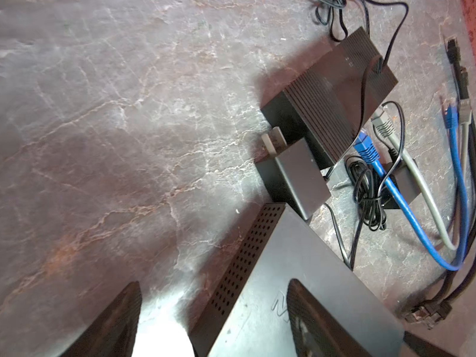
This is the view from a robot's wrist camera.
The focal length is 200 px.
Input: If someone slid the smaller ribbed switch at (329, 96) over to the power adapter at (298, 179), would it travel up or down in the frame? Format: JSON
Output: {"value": "down"}
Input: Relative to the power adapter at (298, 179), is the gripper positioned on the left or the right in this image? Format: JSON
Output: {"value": "left"}
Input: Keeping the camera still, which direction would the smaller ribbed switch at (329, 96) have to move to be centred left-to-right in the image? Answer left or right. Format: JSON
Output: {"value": "left"}
